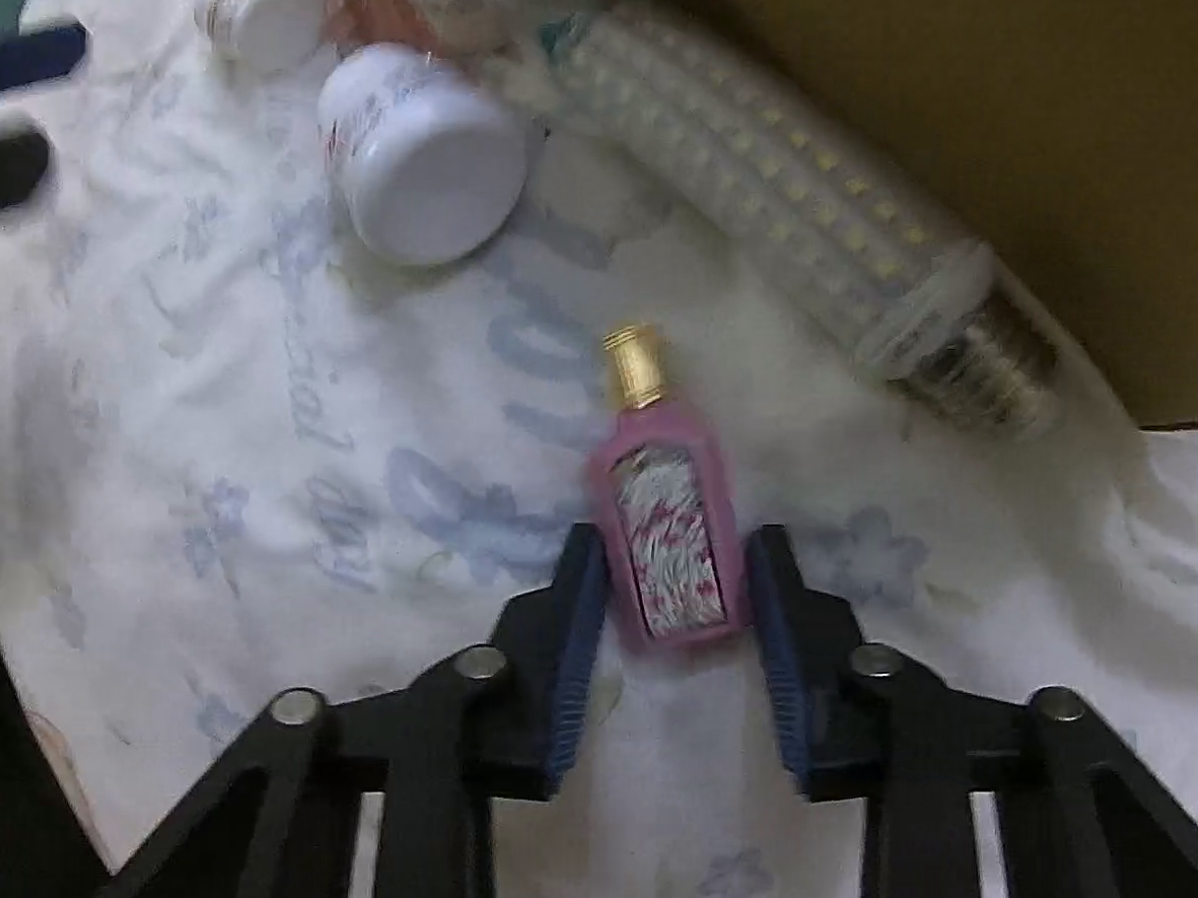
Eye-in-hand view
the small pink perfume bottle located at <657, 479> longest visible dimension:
60 mm.
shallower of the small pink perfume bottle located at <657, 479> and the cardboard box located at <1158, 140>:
The cardboard box.
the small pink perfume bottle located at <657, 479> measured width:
25 mm.
